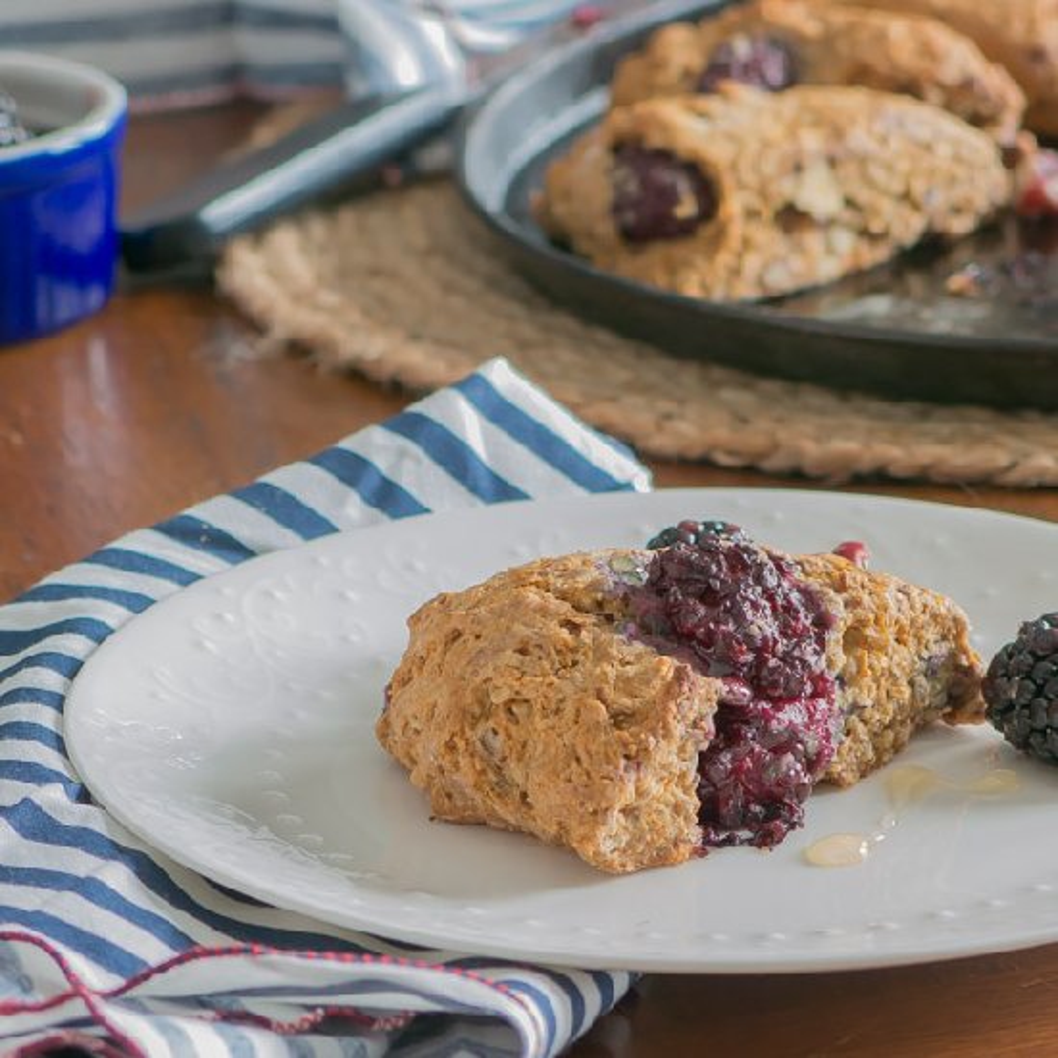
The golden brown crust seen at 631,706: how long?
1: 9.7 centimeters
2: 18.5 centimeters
1: 9.7 centimeters
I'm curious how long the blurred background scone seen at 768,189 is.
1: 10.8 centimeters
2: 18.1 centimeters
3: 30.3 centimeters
1: 10.8 centimeters
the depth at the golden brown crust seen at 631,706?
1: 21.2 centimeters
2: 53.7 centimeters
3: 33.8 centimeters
2: 53.7 centimeters
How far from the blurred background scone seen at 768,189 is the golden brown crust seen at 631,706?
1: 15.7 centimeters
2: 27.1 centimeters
2: 27.1 centimeters
